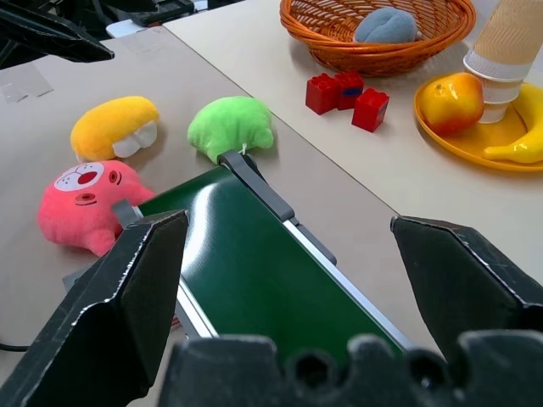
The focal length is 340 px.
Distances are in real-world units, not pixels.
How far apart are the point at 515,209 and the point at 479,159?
62mm

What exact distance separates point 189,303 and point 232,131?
20.3 cm

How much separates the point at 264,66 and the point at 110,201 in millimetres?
342

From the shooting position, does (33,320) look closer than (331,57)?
Yes

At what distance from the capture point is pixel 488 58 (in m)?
0.35

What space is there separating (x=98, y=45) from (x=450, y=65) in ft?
1.59

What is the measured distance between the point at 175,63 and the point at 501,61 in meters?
0.45

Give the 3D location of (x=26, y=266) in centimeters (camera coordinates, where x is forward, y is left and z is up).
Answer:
(29.3, 21.4, -5.8)

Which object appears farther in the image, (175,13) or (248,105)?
(175,13)

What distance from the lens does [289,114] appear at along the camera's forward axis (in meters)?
0.44

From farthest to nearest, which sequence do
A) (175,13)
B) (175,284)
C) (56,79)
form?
1. (175,13)
2. (56,79)
3. (175,284)

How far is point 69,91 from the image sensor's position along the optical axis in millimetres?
490

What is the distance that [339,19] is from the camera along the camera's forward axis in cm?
57.3

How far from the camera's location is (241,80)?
50.1cm

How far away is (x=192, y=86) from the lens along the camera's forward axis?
19.53 inches

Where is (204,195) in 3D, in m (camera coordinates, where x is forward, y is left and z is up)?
(0.268, 0.050, 0.005)

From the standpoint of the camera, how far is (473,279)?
0.07 metres

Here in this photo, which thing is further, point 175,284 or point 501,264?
point 175,284

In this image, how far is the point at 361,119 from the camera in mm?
413

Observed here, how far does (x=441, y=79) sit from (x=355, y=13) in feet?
0.88

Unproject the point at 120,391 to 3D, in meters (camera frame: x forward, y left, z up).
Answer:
(0.065, 0.029, -0.037)

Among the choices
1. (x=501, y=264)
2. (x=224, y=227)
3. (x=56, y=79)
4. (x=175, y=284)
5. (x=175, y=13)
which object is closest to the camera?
(x=501, y=264)

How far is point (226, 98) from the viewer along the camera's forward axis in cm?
38.0
